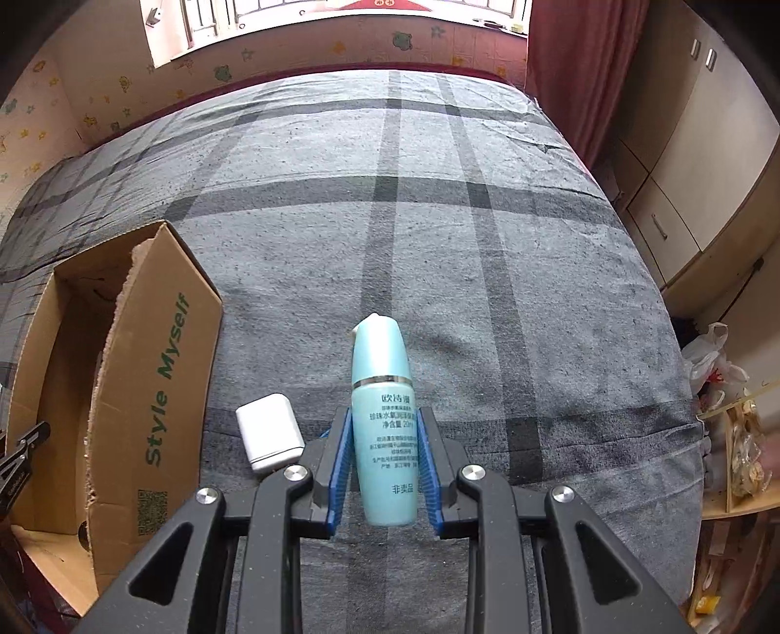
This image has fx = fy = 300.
the pale blue cosmetic bottle near [383, 415] real width: 1.0 inches
the bed near [439, 220] or the box near [146, 371] farther away: The bed
farthest of the white charger near [268, 434] and the pale blue cosmetic bottle near [383, 415]: The white charger
